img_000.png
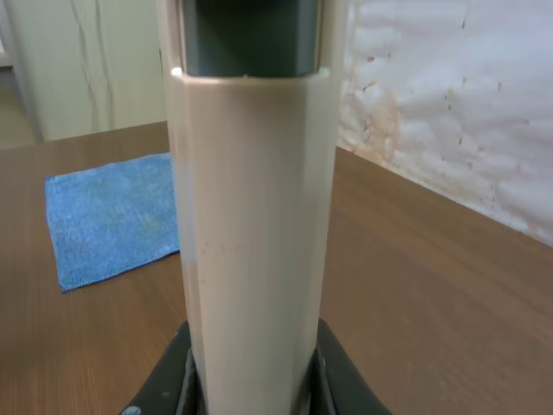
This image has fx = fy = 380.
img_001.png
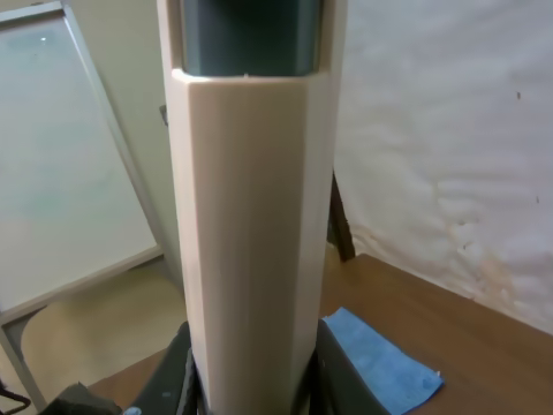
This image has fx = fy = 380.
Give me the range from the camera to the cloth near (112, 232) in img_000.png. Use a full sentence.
Looking through the camera, the cloth near (112, 232) in img_000.png is about 451 mm away.

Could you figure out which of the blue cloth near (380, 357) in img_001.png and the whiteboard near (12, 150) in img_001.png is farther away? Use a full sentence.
Between the whiteboard near (12, 150) in img_001.png and the blue cloth near (380, 357) in img_001.png, the one that lies farther from the camera is the whiteboard.

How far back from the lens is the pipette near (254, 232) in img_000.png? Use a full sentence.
From the look of it, the pipette near (254, 232) in img_000.png is 56 mm from the camera.

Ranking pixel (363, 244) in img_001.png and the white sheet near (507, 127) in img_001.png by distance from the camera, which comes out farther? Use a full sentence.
Between pixel (363, 244) in img_001.png and the white sheet near (507, 127) in img_001.png, the more distant from the lens is pixel (363, 244) in img_001.png.

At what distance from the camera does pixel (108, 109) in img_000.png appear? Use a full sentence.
From the look of it, pixel (108, 109) in img_000.png is 1499 mm from the camera.

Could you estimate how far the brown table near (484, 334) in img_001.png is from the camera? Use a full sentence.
The distance between the camera and the brown table near (484, 334) in img_001.png comes out to 646 mm.

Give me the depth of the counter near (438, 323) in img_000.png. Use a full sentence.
Looking through the camera, the counter near (438, 323) in img_000.png is about 343 mm away.

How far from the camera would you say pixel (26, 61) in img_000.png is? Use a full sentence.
The estimated depth of pixel (26, 61) in img_000.png from the camera is 1234 mm.

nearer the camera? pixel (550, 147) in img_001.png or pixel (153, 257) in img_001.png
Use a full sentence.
Between pixel (550, 147) in img_001.png and pixel (153, 257) in img_001.png, the one more in the foreground is pixel (550, 147) in img_001.png.

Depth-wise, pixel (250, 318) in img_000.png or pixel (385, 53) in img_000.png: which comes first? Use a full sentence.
Between pixel (250, 318) in img_000.png and pixel (385, 53) in img_000.png, the lens is nearest to pixel (250, 318) in img_000.png.

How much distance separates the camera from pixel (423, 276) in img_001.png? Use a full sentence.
In camera coordinates, pixel (423, 276) in img_001.png has a depth of 860 mm.

